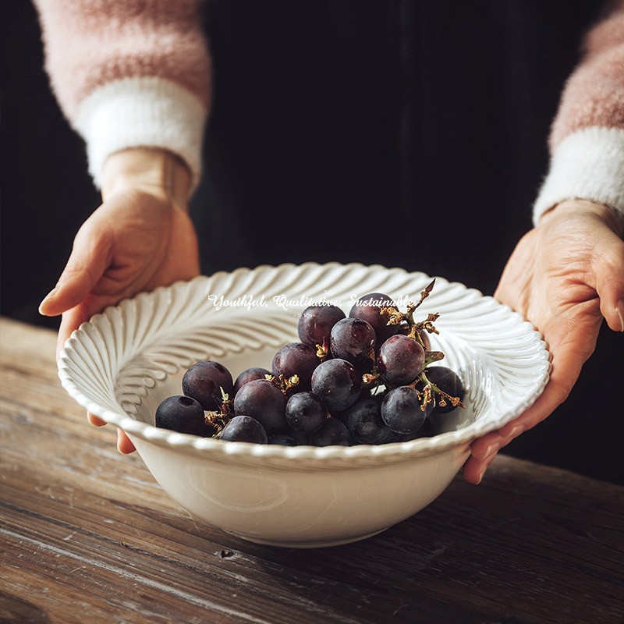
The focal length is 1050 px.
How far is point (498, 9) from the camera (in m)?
0.820
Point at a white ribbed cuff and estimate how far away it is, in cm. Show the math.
Position in the image: (142, 122)
Edges: (75, 122), (204, 122)
Size in pixels = 204 - 75 = 129 px
Actual size ≈ 10.4 cm
Distance from the camera = focal length · actual size / size in pixels = 1050 · 10.4 / 129 = 84.7 cm
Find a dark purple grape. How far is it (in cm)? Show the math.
Position in the image: (262, 404)
Edges: (242, 387), (285, 425)
Size in pixels = √((285 - 242)² + (425 - 387)²) = 57 px
Actual size ≈ 3.1 cm
Distance from the camera = focal length · actual size / size in pixels = 1050 · 3.1 / 57 = 57.1 cm
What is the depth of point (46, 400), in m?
0.769
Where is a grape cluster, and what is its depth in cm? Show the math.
Position in the image: (327, 384)
Edges: (156, 416), (451, 370)
Size in pixels = √((451 - 156)² + (416 - 370)²) = 299 px
Actual size ≈ 16.3 cm
Distance from the camera = focal length · actual size / size in pixels = 1050 · 16.3 / 299 = 57.2 cm
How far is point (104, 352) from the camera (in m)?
0.623
